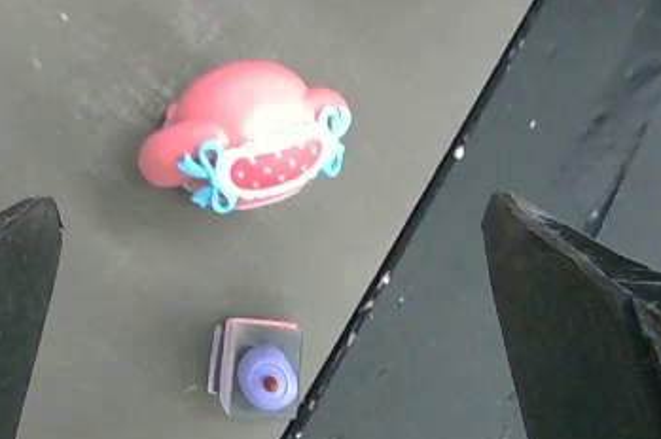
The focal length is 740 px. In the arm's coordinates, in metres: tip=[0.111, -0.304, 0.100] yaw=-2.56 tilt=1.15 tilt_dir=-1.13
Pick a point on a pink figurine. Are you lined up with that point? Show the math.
Pink figurine: at (247, 137)
Going straight down, the gripper lands at: (186, 250)
Error right in the picture: about 0.004 m
Error up in the picture: about 0.024 m
Picture right, in the arm's axes = (cos(yaw), sin(yaw)) = (cos(-2.56), sin(-2.56)) = (-0.836, -0.549)
Picture up, in the arm's axes = (-sin(yaw), cos(yaw)) = (0.549, -0.836)
Move = error right * picture right + error up * picture up = 0.004 * (-0.836, -0.549) + 0.024 * (0.549, -0.836) = (0.010, -0.022) m
Target = tip + move = (0.111, -0.304) + (0.010, -0.022) = (0.121, -0.326) m
Length of the move = sqrt(0.010^2 + (-0.022)^2) = 0.024 m
Lined up (within 0.02 m)? 0.024 >= 0.02, so no
